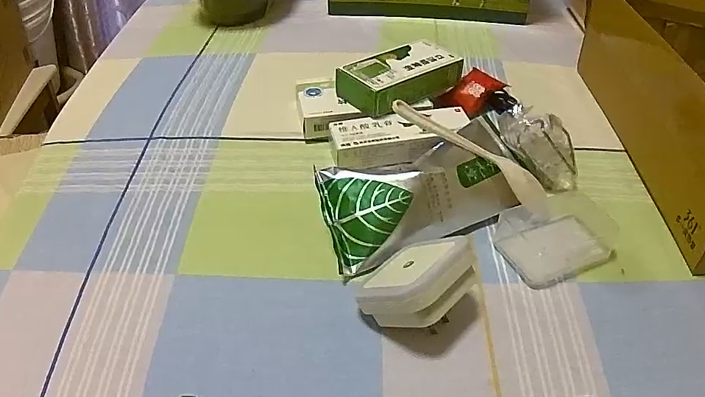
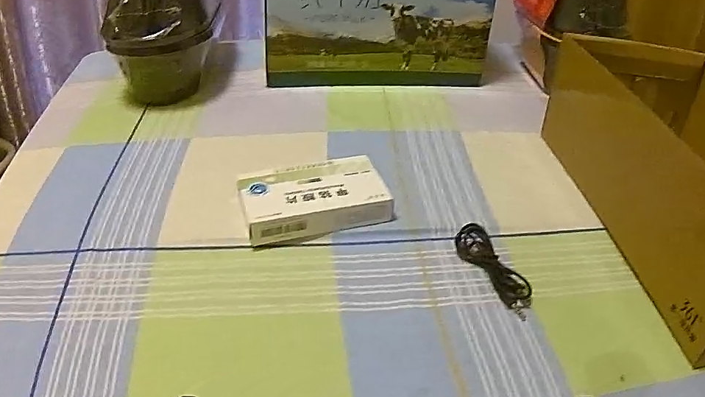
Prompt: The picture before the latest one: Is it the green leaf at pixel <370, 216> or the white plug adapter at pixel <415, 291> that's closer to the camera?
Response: white plug adapter

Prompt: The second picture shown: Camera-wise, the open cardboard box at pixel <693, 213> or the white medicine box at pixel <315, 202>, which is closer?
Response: open cardboard box

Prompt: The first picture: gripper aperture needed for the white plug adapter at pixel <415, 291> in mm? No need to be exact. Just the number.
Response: 76

